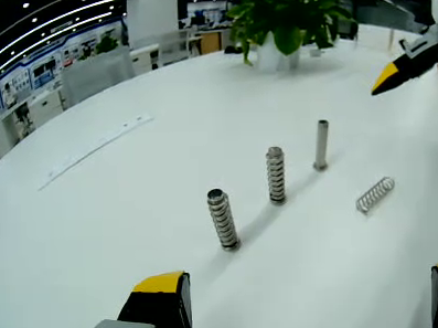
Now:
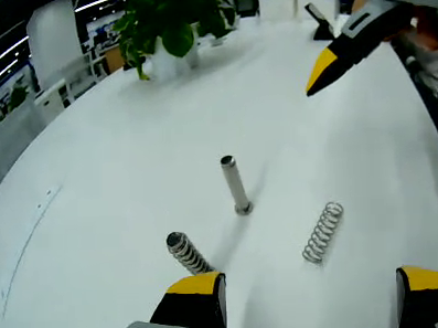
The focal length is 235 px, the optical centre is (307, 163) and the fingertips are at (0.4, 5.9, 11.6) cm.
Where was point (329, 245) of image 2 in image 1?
[375, 204]
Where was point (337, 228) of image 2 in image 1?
[385, 196]
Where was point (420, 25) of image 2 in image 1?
out of view
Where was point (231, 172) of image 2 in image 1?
[323, 132]
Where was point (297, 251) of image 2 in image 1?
[352, 200]
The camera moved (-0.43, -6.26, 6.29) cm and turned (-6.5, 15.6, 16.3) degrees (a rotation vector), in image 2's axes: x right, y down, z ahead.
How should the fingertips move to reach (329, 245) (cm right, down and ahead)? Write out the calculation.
Same point in image 1: (375, 204)
Lens distortion: small
Corrected for the turn = (375, 204) rotated by (6.5, -15.6, -16.3) degrees = (314, 165)
Shift in y = 165 - 245 = -80 px
Pixels from centre = 165 - 163 = 2 px
Depth = (focal length * move down - pixels from centre * move ahead) / shift = (235 * (-6.26) - 2 * 6.29) / (-80) = (-1471.1 - 12.58) / (-80) = -1483.68 / (-80) = 18.5 cm
Right of the camera ~ 1.8 cm
Down from the camera ~ 6.8 cm
From the fingertips = (right, down, depth) - fingertips = (1.8, 6.8, 18.5) - (0.4, 5.9, 11.6) = (1.4, 0.9, 6.9) cm
Between the fingers? no
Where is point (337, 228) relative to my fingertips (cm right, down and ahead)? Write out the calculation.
Same point in image 1: (385, 196)
Lens distortion: small
Corrected for the turn = (385, 196) rotated by (6.5, -15.6, -16.3) degrees = (321, 155)
Shift in y = 155 - 228 = -73 px
Pixels from centre = 155 - 163 = -8 px
Depth = (focal length * move down - pixels from centre * move ahead) / shift = (235 * (-6.26) - (-8) * 6.29) / (-73) = (-1471.1 - (-50.32)) / (-73) = -1420.78 / (-73) = 19.5 cm
Right of the camera = (x - centre x) * depth / focal length = (337 - 307) * 19.5 / 235 = 2.5 cm
Down from the camera = (y - centre y) * depth / focal length = (228 - 163) * 19.5 / 235 = 5.4 cm
From the fingertips = (right, down, depth) - fingertips = (2.5, 5.4, 19.5) - (0.4, 5.9, 11.6) = (2.1, -0.5, 7.9) cm
Between the fingers? no
